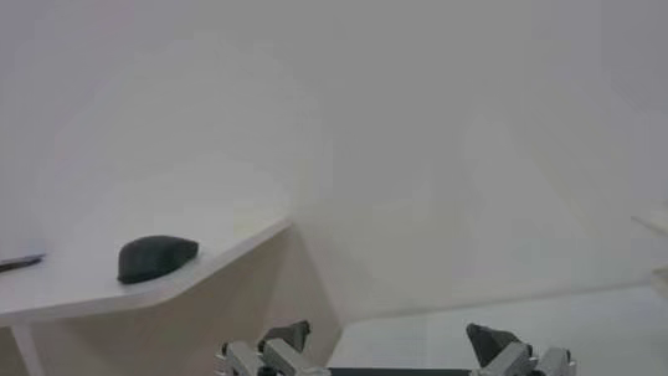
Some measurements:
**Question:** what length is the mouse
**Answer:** Approximately 8.9 cm

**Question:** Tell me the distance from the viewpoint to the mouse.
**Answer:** Approximately 43.3 cm

